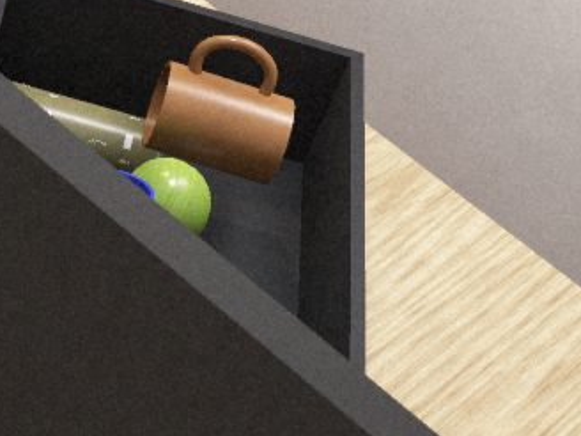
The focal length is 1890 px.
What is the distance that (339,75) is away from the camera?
60.24 inches

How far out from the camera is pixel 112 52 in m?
1.520

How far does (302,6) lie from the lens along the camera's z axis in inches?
79.26

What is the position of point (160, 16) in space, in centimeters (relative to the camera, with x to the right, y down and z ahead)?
(-10.3, -16.0, 149.6)

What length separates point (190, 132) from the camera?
141.5cm

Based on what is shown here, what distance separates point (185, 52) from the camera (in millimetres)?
1519

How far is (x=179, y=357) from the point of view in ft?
2.090

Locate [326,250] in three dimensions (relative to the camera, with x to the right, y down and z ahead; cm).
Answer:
(2.7, 2.4, 141.6)

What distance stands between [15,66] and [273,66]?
0.235 m

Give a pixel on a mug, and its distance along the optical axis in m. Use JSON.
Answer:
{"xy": [220, 116], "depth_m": 1.417}

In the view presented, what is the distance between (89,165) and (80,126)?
2.670 ft

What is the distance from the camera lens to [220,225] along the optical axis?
149.8cm

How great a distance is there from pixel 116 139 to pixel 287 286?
0.176 meters

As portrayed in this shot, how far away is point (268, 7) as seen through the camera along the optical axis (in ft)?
6.697
